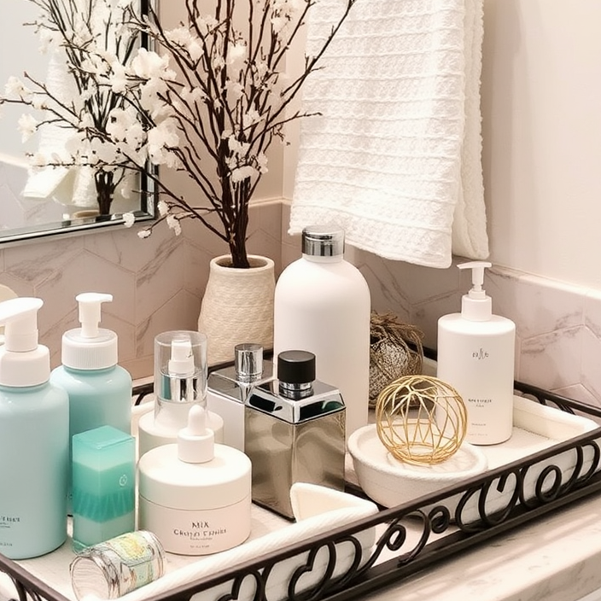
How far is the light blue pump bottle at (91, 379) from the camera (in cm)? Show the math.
Edges: (92, 293), (128, 434)
Real span: about 11.7 cm
Apparent span = sqrt((128 - 92)^2 + (434 - 293)^2) = 146 px
Focal length: about 1120 px
Distance = focal length * real span / apparent span = 1120 * 11.7 / 146 = 89.8 cm
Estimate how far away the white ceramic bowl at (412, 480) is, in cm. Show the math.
Edges: (353, 466), (487, 466)
Real span: about 11.5 cm
Apparent span = 487 - 353 = 134 px
Distance = focal length * real span / apparent span = 1120 * 11.5 / 134 = 96.1 cm
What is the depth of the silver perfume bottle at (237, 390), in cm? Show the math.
Edges: (257, 344), (224, 444)
Real span: about 9.3 cm
Apparent span = sqrt((257 - 224)^2 + (444 - 344)^2) = 105 px
Distance = focal length * real span / apparent span = 1120 * 9.3 / 105 = 99.2 cm
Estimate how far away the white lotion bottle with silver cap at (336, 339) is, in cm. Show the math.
Edges: (307, 227), (348, 437)
Real span: about 20.4 cm
Apparent span = sqrt((348 - 307)^2 + (437 - 227)^2) = 214 px
Distance = focal length * real span / apparent span = 1120 * 20.4 / 214 = 106.8 cm
